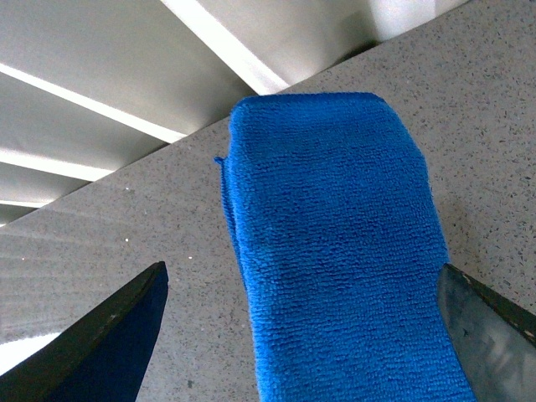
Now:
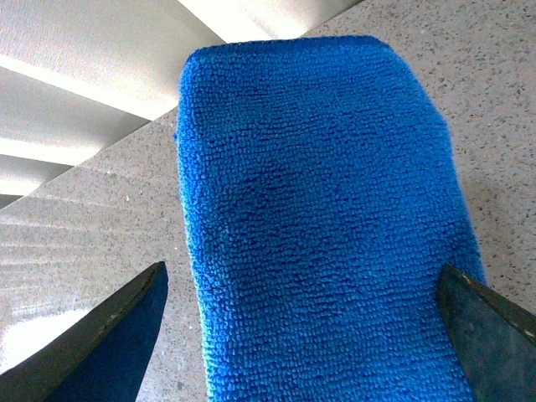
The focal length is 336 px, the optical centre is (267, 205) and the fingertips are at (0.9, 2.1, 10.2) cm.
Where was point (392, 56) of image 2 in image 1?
[386, 108]
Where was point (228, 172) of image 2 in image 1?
[270, 187]
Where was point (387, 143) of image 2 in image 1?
[382, 170]
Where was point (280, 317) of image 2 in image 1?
[309, 289]
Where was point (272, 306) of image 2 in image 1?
[304, 281]
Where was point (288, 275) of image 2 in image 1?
[314, 260]
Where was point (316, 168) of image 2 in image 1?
[333, 186]
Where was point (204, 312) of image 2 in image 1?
[253, 286]
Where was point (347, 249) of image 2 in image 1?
[356, 242]
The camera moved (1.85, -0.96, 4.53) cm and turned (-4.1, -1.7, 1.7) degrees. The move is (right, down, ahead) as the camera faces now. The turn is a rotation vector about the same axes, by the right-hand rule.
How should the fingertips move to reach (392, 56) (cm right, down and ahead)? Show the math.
Same point in image 1: (386, 108)
Lens distortion: small
Corrected for the turn = (386, 108) rotated by (4.1, 1.7, -1.7) degrees = (397, 76)
Shift in y = 76 - 56 = 20 px
Pixels from centre = 76 - 205 = -129 px
Depth = (focal length * move down - pixels from centre * move ahead) / shift = (336 * (-0.96) - (-129) * 4.53) / 20 = (-322.56 - (-584.37)) / 20 = 261.81 / 20 = 13.1 cm
Right of the camera = (x - centre x) * depth / focal length = (392 - 267) * 13.1 / 336 = 4.9 cm
Down from the camera = (y - centre y) * depth / focal length = (56 - 205) * 13.1 / 336 = -5.8 cm
From the fingertips = (right, down, depth) - fingertips = (4.9, -5.8, 13.1) - (0.9, 2.1, 10.2) = (4.0, -7.9, 2.9) cm
Between the fingers? no
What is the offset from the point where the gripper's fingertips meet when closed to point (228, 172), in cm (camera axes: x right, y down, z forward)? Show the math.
Same point in image 1: (270, 187)
Lens distortion: small
Corrected for the turn = (270, 187) rotated by (4.1, 1.7, -1.7) degrees = (279, 163)
Shift in x = 279 - 228 = 51 px
Pixels from centre = 279 - 267 = 12 px
Depth = (focal length * move right - pixels from centre * move ahead) / shift = (336 * 1.85 - 12 * 4.53) / 51 = (621.6 - 54.36) / 51 = 567.24 / 51 = 11.1 cm
Right of the camera = (x - centre x) * depth / focal length = (228 - 267) * 11.1 / 336 = -1.3 cm
Down from the camera = (y - centre y) * depth / focal length = (172 - 205) * 11.1 / 336 = -1.1 cm
From the fingertips = (right, down, depth) - fingertips = (-1.3, -1.1, 11.1) - (0.9, 2.1, 10.2) = (-2.2, -3.2, 0.9) cm
Between the fingers? no
